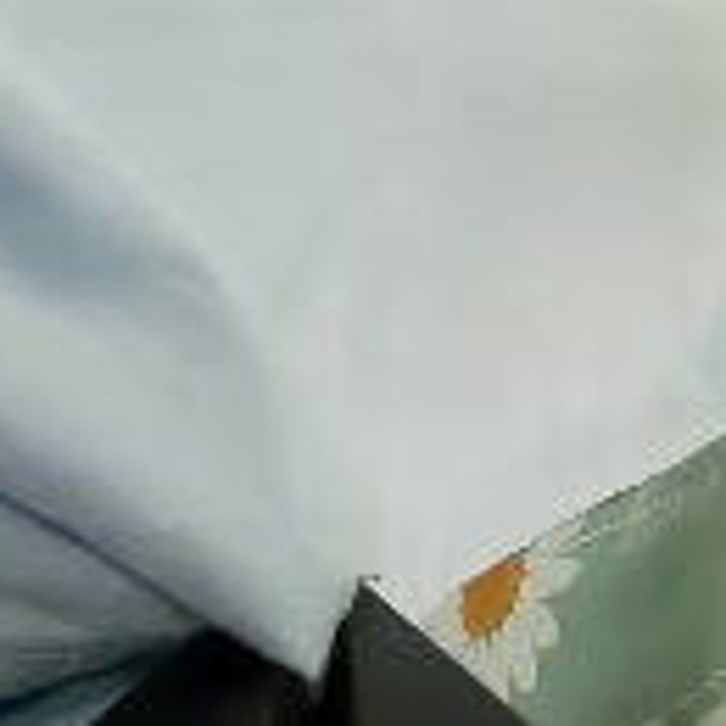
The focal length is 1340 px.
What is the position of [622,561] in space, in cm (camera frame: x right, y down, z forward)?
(9.8, 7.5, 50.5)

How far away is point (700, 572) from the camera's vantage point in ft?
1.89

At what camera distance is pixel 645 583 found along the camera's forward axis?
526 mm

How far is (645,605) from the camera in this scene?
20.93 inches

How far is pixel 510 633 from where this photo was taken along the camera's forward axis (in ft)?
1.45

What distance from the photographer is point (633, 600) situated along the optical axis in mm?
522

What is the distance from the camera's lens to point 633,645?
1.745 feet

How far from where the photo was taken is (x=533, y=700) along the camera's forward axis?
1.526ft

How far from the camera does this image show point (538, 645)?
46.1 centimetres

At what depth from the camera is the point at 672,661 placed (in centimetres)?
57.1
